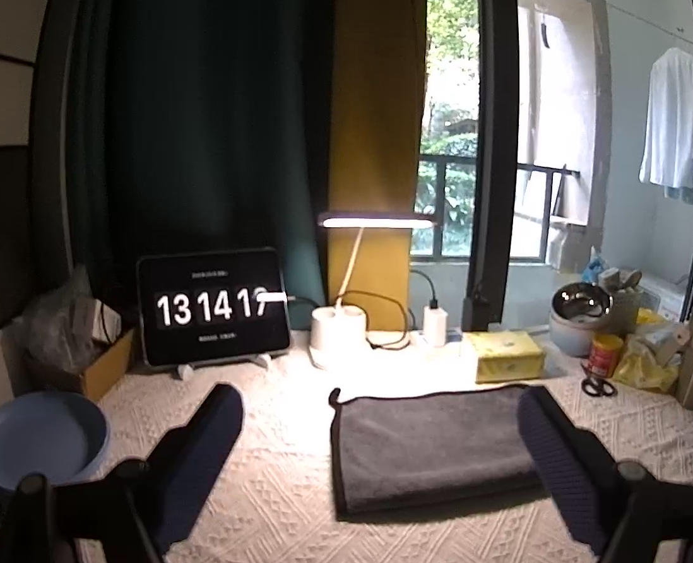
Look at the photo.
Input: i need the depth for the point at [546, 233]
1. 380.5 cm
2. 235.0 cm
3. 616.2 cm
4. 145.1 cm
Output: 2
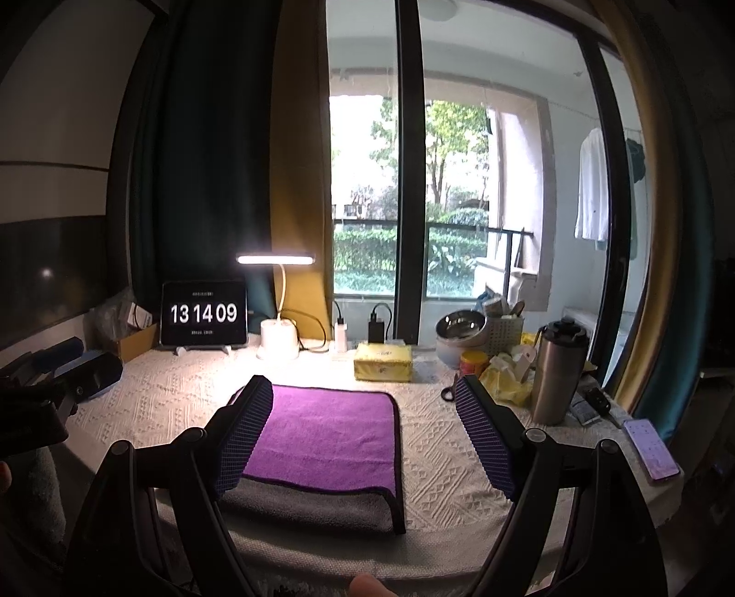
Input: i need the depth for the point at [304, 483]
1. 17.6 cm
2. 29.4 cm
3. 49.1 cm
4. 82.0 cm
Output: 2
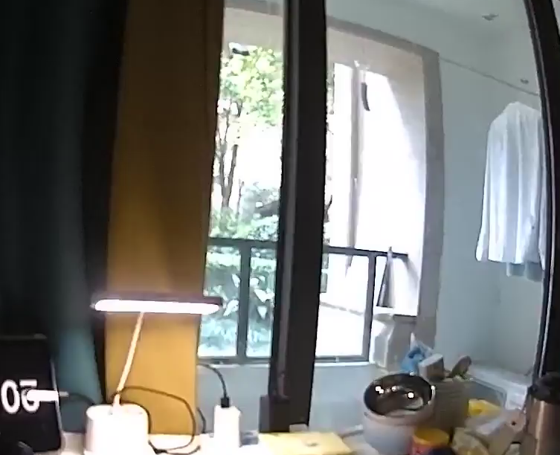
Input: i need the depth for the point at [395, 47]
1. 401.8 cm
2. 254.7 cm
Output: 2
